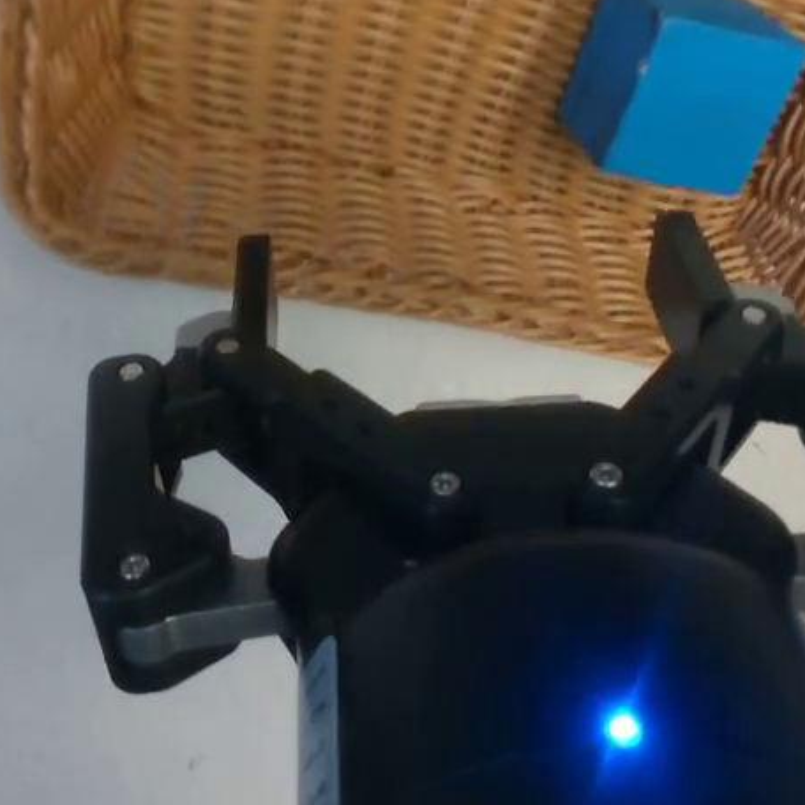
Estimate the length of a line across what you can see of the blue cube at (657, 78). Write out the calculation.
Actual size ≈ 6.5 cm
Endpoints: (582, 50), (774, 122)
Size in pixels = √((774 − 582)² + (122 − 50)²) = 205 px
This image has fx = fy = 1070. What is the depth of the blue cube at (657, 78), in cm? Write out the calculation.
Depth = focal length × actual size / size in pixels = 1070 × 6.5 / 205 = 33.9 cm
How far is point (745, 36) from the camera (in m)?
0.31
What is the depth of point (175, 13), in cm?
34.3
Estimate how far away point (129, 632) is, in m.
0.14
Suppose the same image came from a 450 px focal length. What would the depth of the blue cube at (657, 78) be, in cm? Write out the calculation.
Depth = focal length × actual size / size in pixels = 450 × 6.5 / 205 = 14.3 cm
